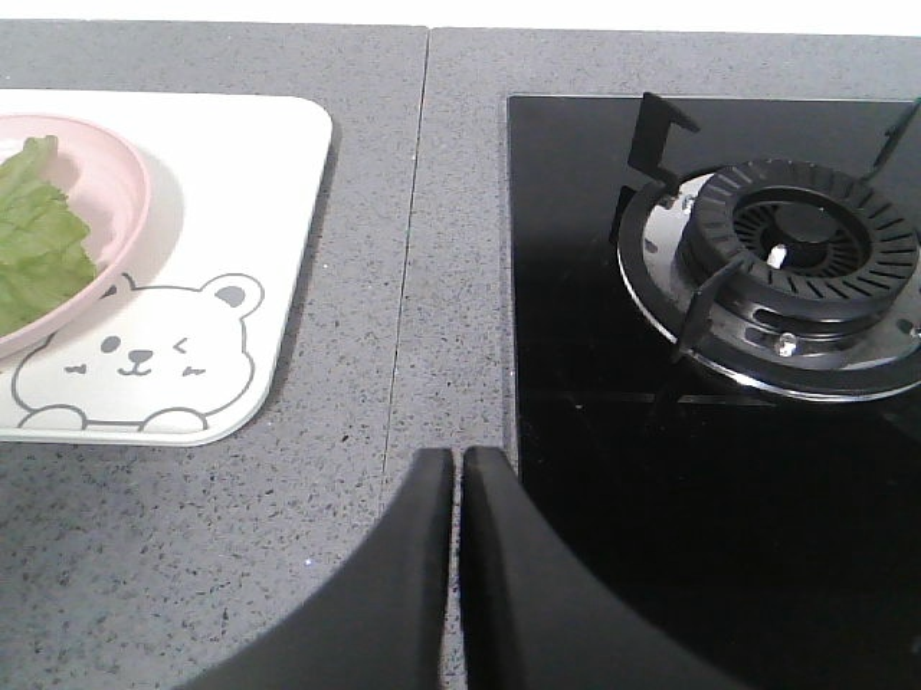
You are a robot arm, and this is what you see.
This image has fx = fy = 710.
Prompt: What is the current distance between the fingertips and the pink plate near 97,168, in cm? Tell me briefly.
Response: Around 40.9 centimeters, I'd say.

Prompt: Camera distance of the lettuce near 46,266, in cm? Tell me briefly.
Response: 37.5 centimeters.

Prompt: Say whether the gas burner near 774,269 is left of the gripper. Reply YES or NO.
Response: NO.

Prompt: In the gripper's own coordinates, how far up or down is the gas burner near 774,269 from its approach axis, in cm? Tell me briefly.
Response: The gripper should go 2.9 centimeters down.

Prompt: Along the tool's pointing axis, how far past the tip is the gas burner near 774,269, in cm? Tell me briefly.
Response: 22.6 centimeters.

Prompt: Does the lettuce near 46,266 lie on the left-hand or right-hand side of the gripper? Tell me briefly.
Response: Left for the lettuce near 46,266.

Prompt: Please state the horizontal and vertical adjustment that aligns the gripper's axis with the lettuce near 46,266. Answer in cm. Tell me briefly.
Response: Move the gripper 21.2 centimeters left and 3.7 centimeters down.

